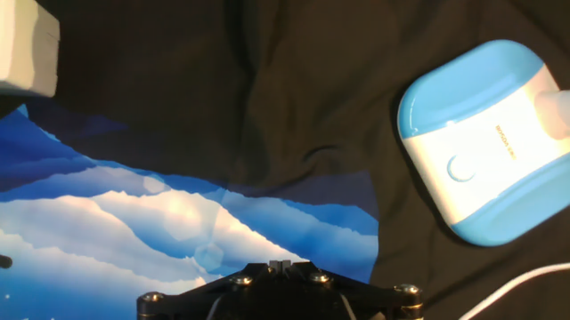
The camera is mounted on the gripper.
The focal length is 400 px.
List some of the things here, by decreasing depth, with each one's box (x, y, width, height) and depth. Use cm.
1. white cable: [459, 263, 111, 57], 38.5 cm
2. blue mountain print mat: [0, 106, 379, 214], 34.7 cm
3. white box: [0, 0, 60, 97], 30.1 cm

